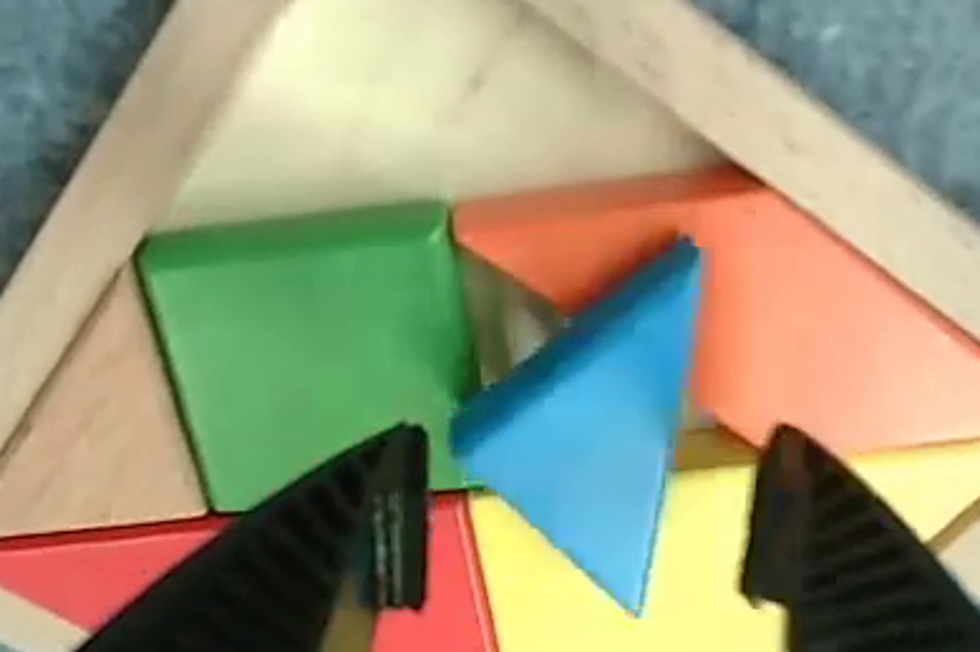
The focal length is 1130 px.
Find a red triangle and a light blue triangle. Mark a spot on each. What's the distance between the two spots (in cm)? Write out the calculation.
Red triangle: pixel (817, 346), depth ≈ 13.0 cm
Light blue triangle: pixel (570, 436), depth ≈ 11.9 cm
Difference across the image ≈ 3.0 cm
Depth difference = 13.0 − 11.9 = 1.1 cm
Straight-line distance = √(difference across the image² + depth difference²) = √(3.0² + 1.1²) = 3.2 cm
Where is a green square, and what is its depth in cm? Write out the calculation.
Location: (313, 333)
Edge pixels: (173, 376), (471, 342)
Size in pixels = √((471 − 173)² + (376 − 342)²) = 300 px
Real size ≈ 3.5 cm
Distance from the camera = focal length × real size ÷ size in pixels = 1130 × 3.5 ÷ 300 = 13.2 cm
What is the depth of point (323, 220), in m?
0.129
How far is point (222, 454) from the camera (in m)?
0.138
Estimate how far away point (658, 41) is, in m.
0.116
